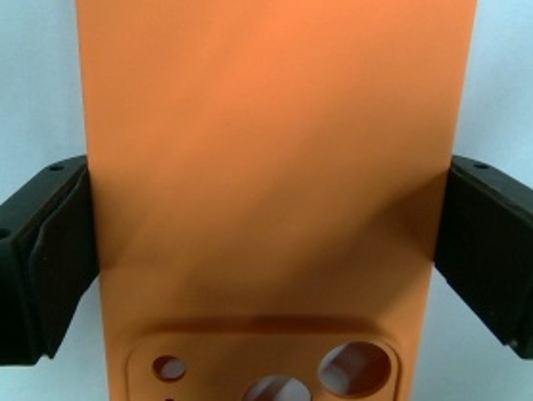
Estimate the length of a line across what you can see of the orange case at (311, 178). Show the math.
Actual span ≈ 6.7 cm
Edge pixels: (92, 178), (443, 178)
Span in the image = 443 - 92 = 351 px
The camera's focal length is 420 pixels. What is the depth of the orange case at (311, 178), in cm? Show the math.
Distance from the camera = focal length × actual span / span in the image = 420 × 6.7 / 351 = 8.0 cm
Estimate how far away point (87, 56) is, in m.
0.073
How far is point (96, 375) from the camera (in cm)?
11.2
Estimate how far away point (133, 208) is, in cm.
8.1
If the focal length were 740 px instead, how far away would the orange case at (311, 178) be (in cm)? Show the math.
Distance from the camera = focal length × actual span / span in the image = 740 × 6.7 / 351 = 14.1 cm
